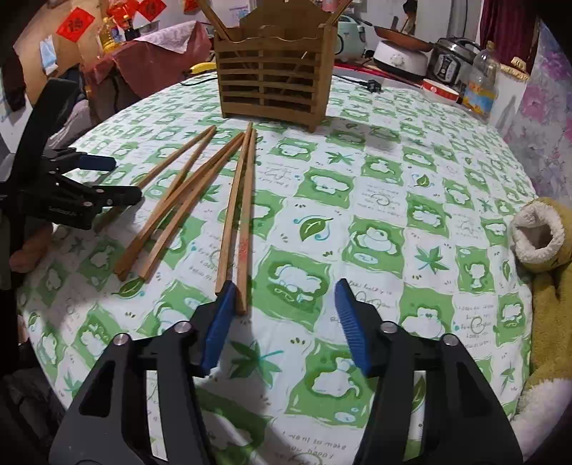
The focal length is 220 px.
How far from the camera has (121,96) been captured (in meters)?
1.406

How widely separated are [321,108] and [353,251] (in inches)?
7.84

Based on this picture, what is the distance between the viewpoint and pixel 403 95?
16.16 inches

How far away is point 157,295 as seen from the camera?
11.8 cm

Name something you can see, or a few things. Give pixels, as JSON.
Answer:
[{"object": "pressure cooker", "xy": [451, 62]}]

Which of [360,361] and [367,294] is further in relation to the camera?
[367,294]

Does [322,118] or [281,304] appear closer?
[281,304]

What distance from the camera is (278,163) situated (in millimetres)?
204

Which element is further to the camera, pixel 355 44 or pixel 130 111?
pixel 355 44

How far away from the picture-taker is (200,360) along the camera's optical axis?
6.0 cm

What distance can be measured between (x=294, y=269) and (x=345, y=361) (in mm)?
63

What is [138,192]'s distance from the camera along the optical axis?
16.9 centimetres

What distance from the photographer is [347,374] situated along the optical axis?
9.3cm

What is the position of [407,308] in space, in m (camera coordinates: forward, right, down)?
(0.114, 0.074, 0.049)

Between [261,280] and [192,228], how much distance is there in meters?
0.068

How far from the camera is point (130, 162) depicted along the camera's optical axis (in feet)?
0.705

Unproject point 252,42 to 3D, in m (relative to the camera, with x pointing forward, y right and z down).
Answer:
(0.188, -0.040, -0.219)

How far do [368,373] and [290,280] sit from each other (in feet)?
0.252
